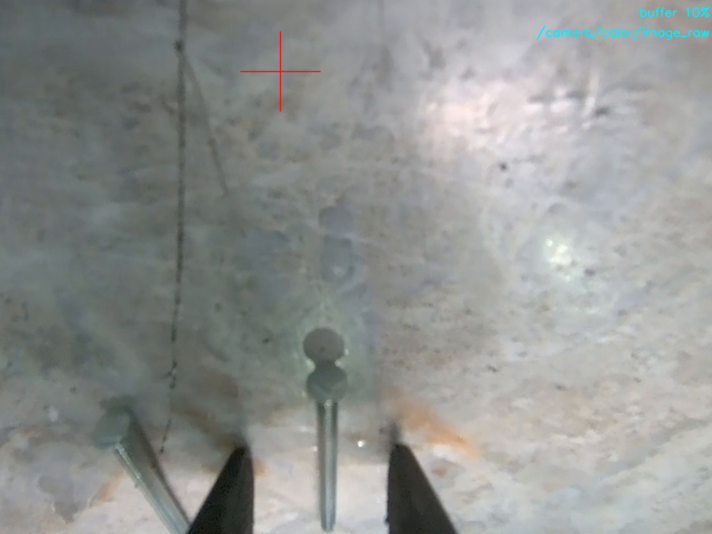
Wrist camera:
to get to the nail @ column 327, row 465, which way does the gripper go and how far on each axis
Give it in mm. right by 2, then down by 2, then forward by 1
